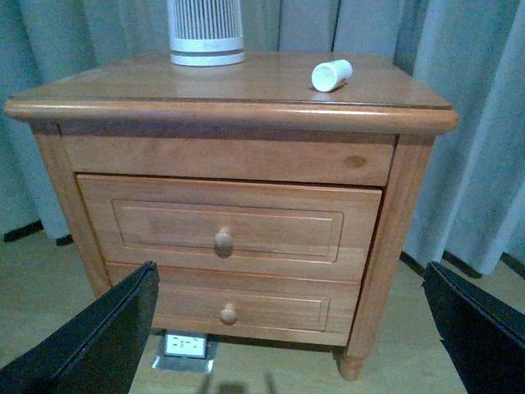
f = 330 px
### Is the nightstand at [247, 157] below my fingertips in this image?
no

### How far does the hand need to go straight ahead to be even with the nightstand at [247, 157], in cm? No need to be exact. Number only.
26

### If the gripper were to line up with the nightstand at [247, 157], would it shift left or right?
left

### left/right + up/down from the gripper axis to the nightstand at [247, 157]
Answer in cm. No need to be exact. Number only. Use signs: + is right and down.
[-3, 7]

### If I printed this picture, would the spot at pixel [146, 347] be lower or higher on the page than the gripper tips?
lower

